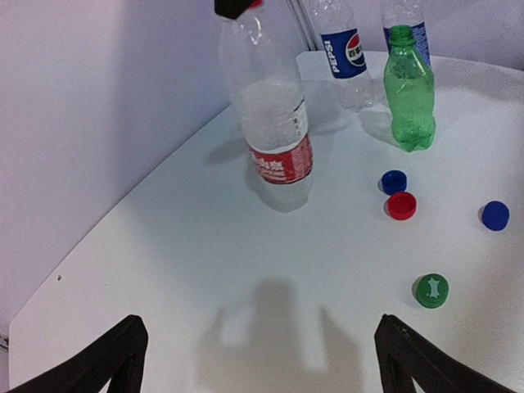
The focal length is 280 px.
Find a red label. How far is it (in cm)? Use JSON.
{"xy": [288, 167], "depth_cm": 25.0}
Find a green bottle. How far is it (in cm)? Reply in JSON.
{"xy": [408, 78], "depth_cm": 25.7}
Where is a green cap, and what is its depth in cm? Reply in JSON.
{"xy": [431, 291], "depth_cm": 19.6}
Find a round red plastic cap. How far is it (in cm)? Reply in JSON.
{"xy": [401, 202], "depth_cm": 27.4}
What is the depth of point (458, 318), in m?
0.177
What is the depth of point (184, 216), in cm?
42.5
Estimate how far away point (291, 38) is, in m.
0.711
